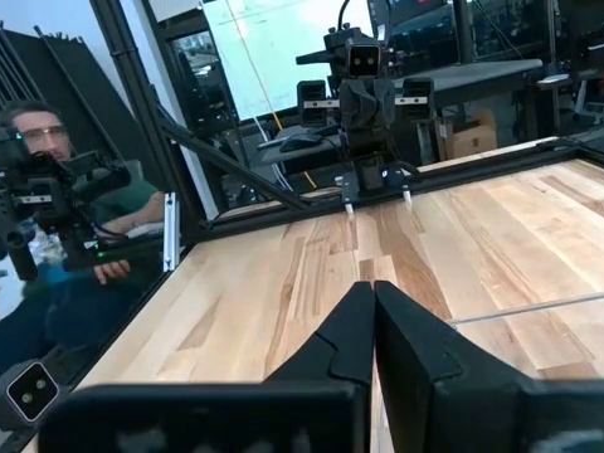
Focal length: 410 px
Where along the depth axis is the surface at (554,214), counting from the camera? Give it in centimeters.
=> 50.5 centimeters
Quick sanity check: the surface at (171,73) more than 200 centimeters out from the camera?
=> Yes
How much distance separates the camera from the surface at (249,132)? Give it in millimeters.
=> 3285 millimeters
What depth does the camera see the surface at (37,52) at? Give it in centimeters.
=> 259.9 centimeters
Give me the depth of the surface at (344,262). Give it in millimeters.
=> 551 millimeters
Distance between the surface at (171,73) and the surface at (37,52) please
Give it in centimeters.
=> 111.0 centimeters
